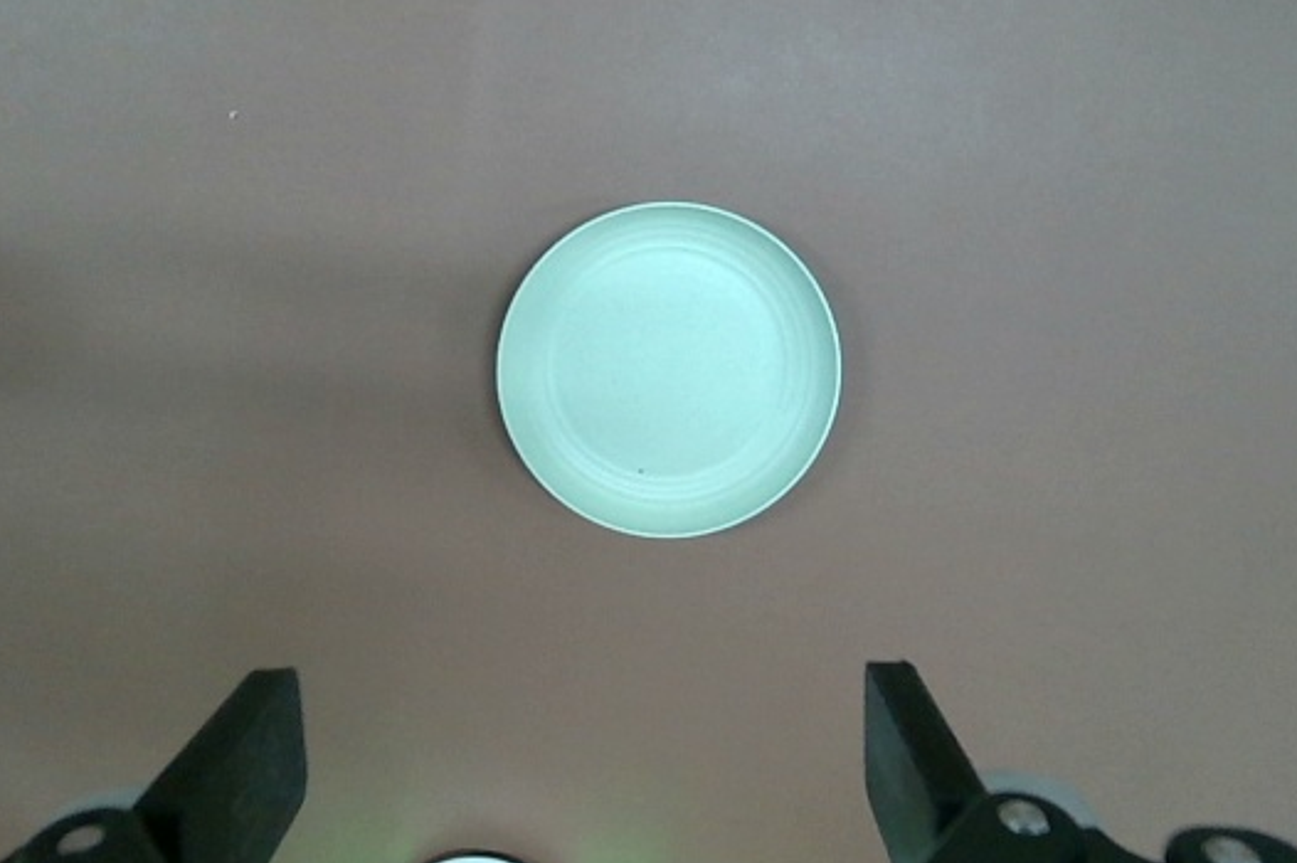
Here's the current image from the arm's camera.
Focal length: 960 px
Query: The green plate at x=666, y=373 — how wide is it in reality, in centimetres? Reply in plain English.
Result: About 22.7 cm, judging by the image.
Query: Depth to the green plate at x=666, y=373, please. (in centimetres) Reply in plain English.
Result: Maybe 64.4 cm.
